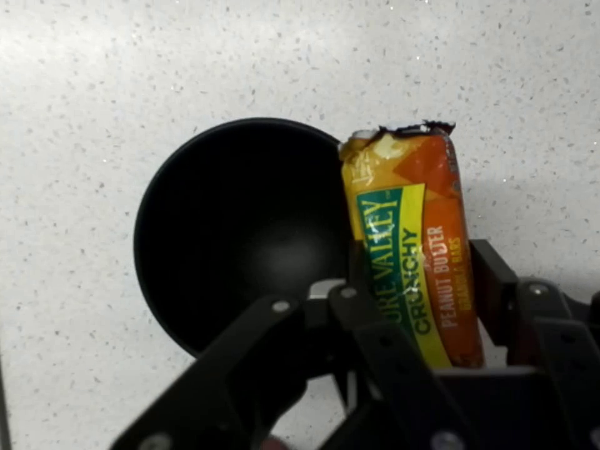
| measured depth of the packet @ (409,244) (mm) | 156 |
| measured depth of the spot at (458,267) (mm) | 154 |
| measured depth of the spot at (325,95) (mm) | 262 |
